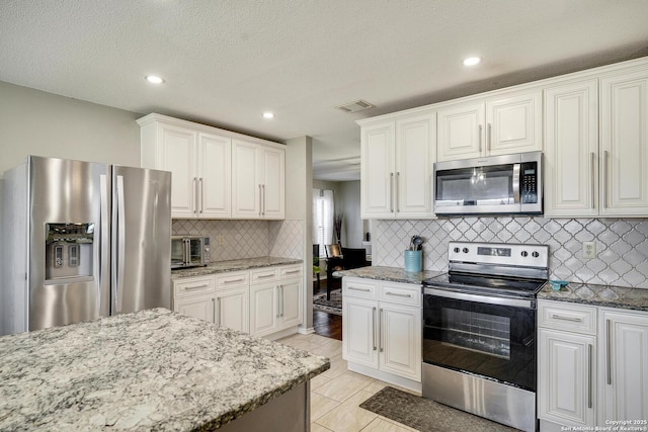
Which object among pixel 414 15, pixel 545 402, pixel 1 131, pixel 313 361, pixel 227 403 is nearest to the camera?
pixel 227 403

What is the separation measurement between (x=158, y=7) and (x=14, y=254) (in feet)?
6.36

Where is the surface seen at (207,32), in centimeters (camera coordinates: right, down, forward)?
(-67, -105, 204)

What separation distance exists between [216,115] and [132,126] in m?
0.79

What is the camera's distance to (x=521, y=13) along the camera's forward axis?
1.85m

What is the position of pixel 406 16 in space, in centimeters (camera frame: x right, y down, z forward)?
(44, -106, 188)

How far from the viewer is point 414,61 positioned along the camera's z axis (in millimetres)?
2391

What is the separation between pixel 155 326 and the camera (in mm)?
1553

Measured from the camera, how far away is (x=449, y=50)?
224 cm

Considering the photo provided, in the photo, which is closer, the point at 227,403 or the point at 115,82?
the point at 227,403

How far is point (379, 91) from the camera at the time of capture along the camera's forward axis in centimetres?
293

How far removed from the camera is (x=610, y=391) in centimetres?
203

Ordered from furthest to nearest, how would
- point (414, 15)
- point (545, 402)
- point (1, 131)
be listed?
point (1, 131)
point (545, 402)
point (414, 15)

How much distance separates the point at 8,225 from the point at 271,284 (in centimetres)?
232

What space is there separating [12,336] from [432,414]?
246 cm

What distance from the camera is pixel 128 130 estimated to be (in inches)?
133

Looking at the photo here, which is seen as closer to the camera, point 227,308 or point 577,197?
point 577,197

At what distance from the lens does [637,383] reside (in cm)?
196

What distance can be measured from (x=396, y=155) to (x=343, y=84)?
0.81 m

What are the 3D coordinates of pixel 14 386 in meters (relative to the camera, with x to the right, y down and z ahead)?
(-0.85, 0.47, 0.98)

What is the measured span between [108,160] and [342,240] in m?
6.38

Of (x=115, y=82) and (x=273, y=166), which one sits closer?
(x=115, y=82)

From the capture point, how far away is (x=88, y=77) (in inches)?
102
